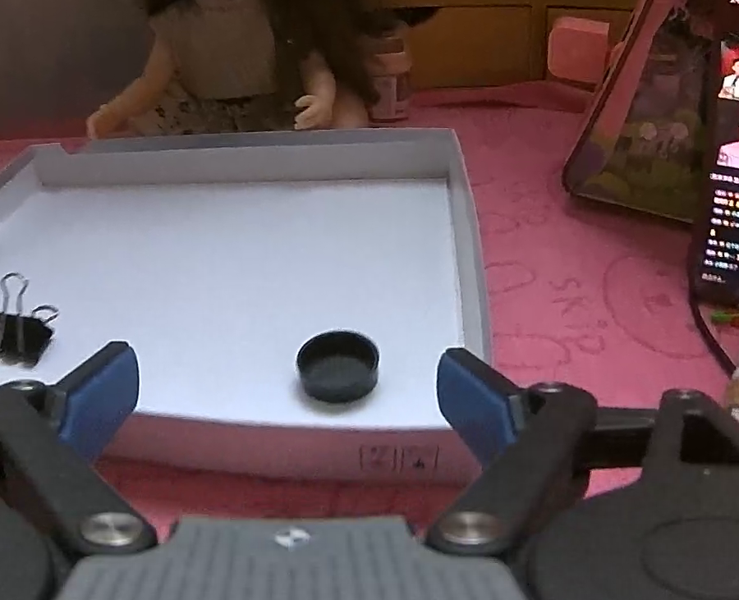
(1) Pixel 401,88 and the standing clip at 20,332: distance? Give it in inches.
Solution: Approx. 12.8 inches
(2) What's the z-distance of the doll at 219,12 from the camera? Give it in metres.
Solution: Approx. 0.385 metres
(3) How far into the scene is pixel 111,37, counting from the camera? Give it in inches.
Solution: Approx. 18.2 inches
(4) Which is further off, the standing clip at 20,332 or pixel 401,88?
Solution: Pixel 401,88
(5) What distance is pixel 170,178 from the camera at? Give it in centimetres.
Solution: Approx. 39.2 centimetres
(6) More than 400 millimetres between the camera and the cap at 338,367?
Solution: No
